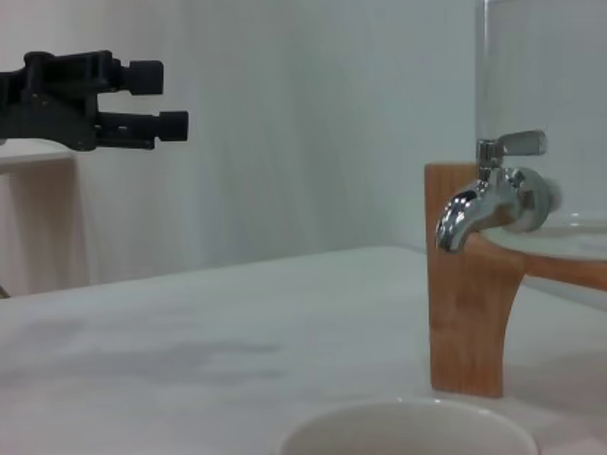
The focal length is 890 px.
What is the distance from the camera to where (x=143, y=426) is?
0.550 m

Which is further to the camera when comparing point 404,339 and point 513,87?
point 404,339

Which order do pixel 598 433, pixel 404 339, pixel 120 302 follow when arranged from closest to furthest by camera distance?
pixel 598 433
pixel 404 339
pixel 120 302

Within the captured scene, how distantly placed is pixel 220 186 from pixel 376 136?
1.706ft

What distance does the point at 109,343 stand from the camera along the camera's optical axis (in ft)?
2.366

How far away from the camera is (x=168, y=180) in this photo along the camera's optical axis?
1737 millimetres

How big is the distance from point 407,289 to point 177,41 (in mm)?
899

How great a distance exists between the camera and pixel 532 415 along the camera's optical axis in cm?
52.4

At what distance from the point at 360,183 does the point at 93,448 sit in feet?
2.011

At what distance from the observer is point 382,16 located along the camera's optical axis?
987 mm

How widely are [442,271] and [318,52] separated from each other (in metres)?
0.641

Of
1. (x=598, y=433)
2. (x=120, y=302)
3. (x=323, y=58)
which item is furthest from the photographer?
(x=323, y=58)

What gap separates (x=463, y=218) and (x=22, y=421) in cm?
31.0

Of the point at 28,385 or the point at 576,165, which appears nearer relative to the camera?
the point at 576,165

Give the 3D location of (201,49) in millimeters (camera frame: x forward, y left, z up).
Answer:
(1494, 169, 296)

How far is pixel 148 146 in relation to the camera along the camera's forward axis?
1.908 ft

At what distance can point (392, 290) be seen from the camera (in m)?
0.844

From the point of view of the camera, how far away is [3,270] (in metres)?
3.842

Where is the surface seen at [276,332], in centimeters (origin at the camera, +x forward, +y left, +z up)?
(73.3, 2.2, -8.6)

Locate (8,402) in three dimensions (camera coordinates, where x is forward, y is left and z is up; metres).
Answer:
(0.603, 0.194, -0.115)

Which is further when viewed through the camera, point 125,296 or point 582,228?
point 125,296

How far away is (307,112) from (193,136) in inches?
17.76

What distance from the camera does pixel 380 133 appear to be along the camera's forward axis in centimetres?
101.8
